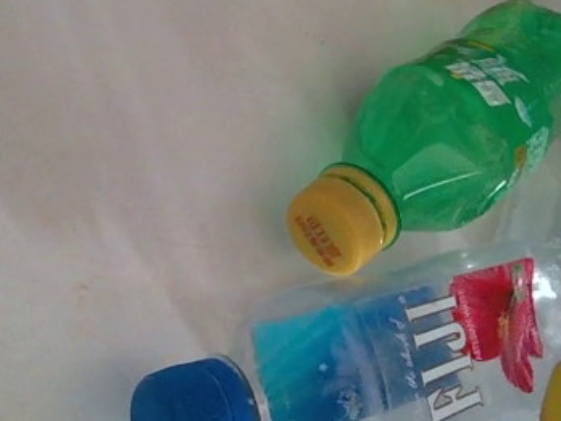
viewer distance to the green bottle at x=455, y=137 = 21.1 cm.
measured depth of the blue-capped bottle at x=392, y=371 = 17.4 cm.
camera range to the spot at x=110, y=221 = 18.8 cm.
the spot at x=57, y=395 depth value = 17.1 cm.
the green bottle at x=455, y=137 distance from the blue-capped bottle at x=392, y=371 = 8.0 cm.
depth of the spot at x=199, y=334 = 20.1 cm.
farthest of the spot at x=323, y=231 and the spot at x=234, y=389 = The spot at x=323, y=231.
